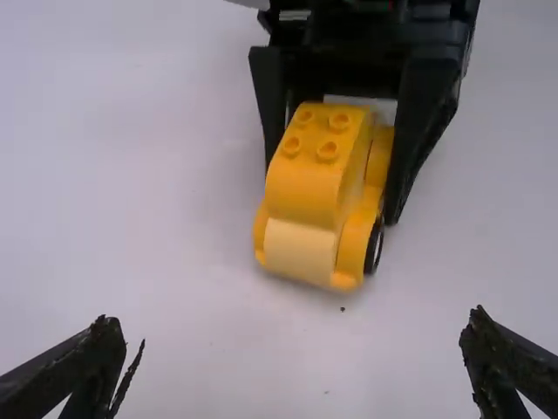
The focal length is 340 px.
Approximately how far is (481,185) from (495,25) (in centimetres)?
17.3

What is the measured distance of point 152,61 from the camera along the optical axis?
11.22 inches

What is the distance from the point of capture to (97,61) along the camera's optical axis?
290 millimetres

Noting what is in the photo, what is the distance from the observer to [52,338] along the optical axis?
6.67 inches

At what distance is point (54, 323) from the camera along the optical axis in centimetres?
17.3

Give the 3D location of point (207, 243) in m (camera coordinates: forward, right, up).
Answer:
(0.192, -0.044, -0.018)

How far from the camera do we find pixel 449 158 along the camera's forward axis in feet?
0.699

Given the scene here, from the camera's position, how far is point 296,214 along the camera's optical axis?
5.61 inches

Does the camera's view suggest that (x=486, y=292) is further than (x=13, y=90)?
No

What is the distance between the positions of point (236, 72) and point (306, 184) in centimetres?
17.3

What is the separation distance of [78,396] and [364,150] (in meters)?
0.132

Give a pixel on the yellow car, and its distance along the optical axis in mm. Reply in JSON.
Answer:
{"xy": [307, 192], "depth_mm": 136}

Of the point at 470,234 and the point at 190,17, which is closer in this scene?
the point at 470,234

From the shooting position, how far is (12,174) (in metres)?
0.229

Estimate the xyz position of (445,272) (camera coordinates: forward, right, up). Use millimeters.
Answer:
(175, 82, -31)

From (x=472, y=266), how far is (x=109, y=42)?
0.340 m

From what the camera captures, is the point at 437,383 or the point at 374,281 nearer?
the point at 437,383

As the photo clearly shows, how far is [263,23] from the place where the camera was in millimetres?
172
